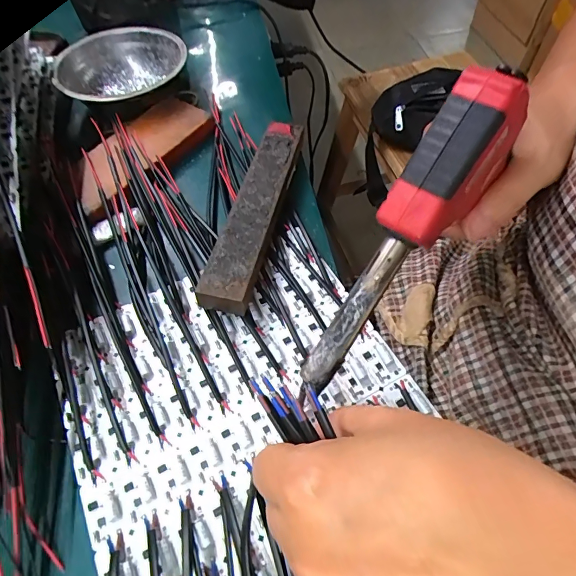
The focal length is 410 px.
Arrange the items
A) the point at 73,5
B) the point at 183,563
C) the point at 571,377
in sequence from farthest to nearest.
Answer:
the point at 73,5 > the point at 571,377 > the point at 183,563

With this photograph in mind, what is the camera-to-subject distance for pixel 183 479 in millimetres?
231

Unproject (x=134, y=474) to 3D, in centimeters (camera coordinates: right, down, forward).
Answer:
(-8.8, 10.6, 23.3)

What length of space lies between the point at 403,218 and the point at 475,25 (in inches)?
76.81

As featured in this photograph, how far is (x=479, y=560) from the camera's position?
12.8cm

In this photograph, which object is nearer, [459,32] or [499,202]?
[499,202]

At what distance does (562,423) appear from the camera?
233mm

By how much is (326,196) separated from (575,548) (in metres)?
0.924

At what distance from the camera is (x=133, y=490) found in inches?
9.00

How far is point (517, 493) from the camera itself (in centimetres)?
13.2

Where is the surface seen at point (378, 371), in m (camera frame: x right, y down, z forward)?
(0.057, 0.052, 0.256)

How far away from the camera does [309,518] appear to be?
0.457 ft

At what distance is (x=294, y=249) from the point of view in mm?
311

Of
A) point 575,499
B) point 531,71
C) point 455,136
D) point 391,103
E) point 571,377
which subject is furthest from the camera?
point 531,71

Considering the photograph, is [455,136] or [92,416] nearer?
[455,136]

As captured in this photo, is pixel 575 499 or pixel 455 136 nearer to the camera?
pixel 575 499

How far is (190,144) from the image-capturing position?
1.215 feet

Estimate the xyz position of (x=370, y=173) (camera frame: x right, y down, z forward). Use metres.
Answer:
(0.136, -0.189, 0.677)

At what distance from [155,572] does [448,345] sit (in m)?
0.246

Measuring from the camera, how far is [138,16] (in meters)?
0.500

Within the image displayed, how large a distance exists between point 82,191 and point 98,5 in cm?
28.0

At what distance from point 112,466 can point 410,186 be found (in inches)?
8.78

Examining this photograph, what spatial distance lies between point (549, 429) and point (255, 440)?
16.9 cm
